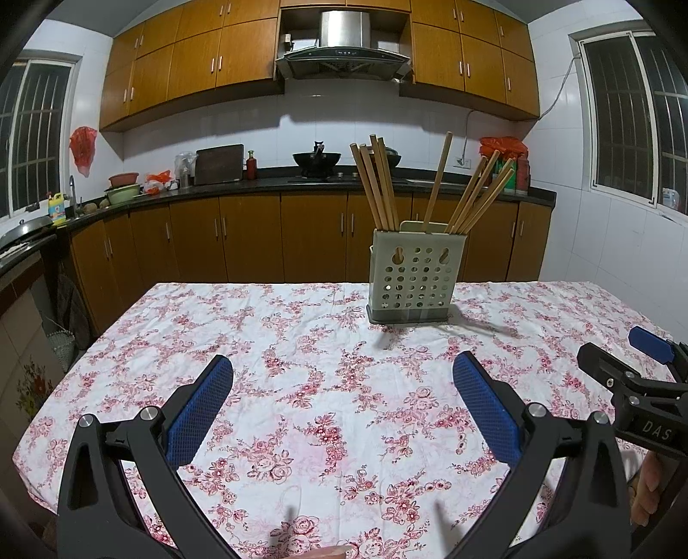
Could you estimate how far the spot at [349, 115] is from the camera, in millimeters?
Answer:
1742 millimeters
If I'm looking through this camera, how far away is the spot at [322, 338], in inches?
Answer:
14.2 inches
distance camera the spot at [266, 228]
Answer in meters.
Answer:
1.487 meters
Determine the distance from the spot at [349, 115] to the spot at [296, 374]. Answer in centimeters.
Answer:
198.3 centimeters
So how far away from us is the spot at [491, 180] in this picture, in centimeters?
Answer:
177.8 centimeters
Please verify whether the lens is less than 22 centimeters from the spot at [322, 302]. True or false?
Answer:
False
